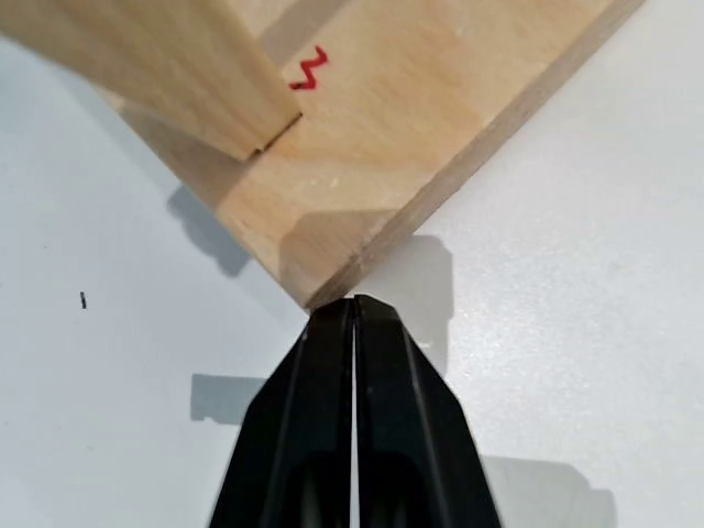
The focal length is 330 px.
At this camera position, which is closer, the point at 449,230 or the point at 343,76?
the point at 343,76

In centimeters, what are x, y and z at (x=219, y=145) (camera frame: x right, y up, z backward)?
(-3.1, 3.3, -8.0)

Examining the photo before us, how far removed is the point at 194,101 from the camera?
2.50 inches

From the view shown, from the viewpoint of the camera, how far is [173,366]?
0.124m

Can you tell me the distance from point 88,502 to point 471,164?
0.598 feet

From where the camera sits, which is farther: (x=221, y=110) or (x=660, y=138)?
(x=660, y=138)

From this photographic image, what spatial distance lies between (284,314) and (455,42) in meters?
0.094

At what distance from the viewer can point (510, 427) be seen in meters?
0.100

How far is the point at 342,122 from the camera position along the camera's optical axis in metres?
0.088

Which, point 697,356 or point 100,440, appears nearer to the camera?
point 697,356

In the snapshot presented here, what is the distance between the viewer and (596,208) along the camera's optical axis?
0.101 meters

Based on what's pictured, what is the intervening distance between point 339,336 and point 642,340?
0.089m

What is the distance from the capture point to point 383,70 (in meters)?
0.088

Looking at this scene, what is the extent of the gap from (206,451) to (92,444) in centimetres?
5.0

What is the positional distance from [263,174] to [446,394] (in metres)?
0.071

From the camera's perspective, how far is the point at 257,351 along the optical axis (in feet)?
0.386

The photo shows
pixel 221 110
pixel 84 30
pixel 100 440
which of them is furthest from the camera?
pixel 100 440

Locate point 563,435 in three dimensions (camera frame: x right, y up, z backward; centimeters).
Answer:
(6.2, -4.4, -9.7)

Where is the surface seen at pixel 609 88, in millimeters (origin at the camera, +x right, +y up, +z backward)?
(81, 61, -103)

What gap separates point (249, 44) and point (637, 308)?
119mm

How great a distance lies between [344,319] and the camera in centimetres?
8.5

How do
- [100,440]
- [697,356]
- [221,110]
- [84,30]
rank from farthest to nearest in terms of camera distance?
[100,440] → [697,356] → [221,110] → [84,30]

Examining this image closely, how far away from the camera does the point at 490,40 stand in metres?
0.084
